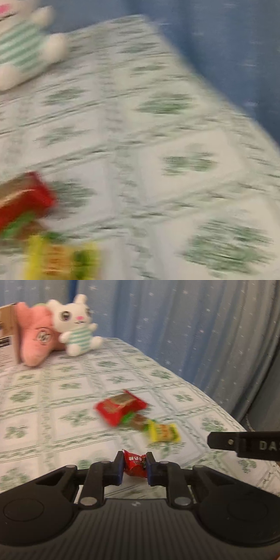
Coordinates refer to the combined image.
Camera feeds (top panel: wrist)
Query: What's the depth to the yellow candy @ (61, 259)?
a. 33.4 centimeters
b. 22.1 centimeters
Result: b
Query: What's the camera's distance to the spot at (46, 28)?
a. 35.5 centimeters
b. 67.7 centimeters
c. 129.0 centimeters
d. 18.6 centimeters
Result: b
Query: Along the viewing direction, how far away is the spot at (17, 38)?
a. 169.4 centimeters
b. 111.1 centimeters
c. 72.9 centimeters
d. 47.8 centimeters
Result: d
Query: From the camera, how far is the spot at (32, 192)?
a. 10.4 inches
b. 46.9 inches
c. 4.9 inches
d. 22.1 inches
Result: a
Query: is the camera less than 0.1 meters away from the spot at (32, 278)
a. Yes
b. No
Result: b
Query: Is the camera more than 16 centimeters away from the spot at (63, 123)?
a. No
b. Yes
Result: b
